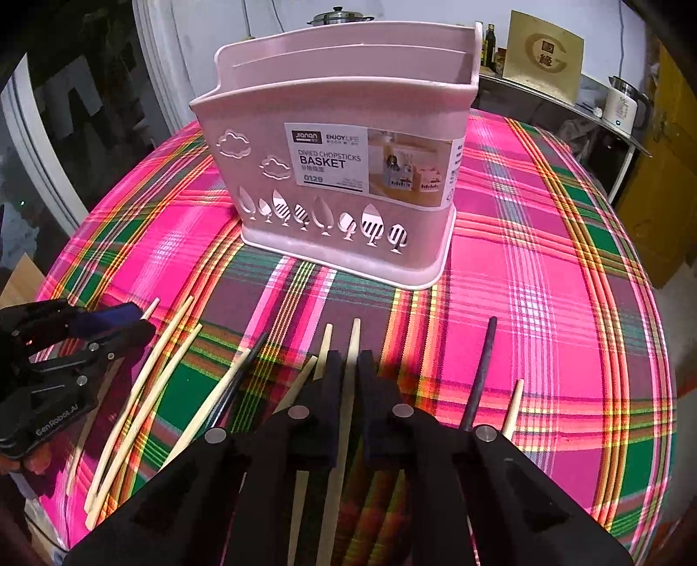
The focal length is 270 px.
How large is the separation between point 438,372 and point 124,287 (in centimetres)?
24.9

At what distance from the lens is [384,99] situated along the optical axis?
0.245ft

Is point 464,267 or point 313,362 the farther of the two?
point 464,267

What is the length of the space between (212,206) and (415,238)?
0.193 meters

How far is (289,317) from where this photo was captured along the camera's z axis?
14.6 centimetres

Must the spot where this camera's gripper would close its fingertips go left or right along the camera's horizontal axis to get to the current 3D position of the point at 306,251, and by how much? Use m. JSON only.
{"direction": "left", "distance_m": 0.026}

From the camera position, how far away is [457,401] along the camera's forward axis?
111 millimetres

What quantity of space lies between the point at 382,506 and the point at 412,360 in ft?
0.237

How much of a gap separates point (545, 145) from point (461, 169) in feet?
0.726

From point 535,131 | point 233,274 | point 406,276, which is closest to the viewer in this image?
point 406,276

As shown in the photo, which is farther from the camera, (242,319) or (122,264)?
(122,264)

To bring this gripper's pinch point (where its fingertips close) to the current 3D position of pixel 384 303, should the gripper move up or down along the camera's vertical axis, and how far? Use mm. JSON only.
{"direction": "up", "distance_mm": 30}

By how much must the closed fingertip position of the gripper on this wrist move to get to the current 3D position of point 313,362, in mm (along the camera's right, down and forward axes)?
(-18, -1, 1)

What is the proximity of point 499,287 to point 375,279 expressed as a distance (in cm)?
7.7

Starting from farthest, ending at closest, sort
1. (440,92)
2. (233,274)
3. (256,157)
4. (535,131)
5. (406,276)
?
1. (535,131)
2. (233,274)
3. (406,276)
4. (256,157)
5. (440,92)

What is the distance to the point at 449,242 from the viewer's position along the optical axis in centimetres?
16.7

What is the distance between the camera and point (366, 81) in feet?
0.230

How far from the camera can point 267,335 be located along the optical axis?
0.462 feet

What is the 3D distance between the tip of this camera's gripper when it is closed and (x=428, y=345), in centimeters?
4.1

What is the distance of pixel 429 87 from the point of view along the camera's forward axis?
2.53 inches

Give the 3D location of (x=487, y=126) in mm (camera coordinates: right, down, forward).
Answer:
(211, -248, 304)

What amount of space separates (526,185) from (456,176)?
0.182 metres

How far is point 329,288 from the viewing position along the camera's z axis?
0.155m

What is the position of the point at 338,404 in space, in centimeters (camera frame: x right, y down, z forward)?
(-0.3, 3.8, 8.5)

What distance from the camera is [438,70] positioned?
0.087m

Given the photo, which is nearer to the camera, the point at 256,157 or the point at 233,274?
the point at 256,157

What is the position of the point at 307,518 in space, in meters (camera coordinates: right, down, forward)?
(-0.017, 0.100, 0.085)
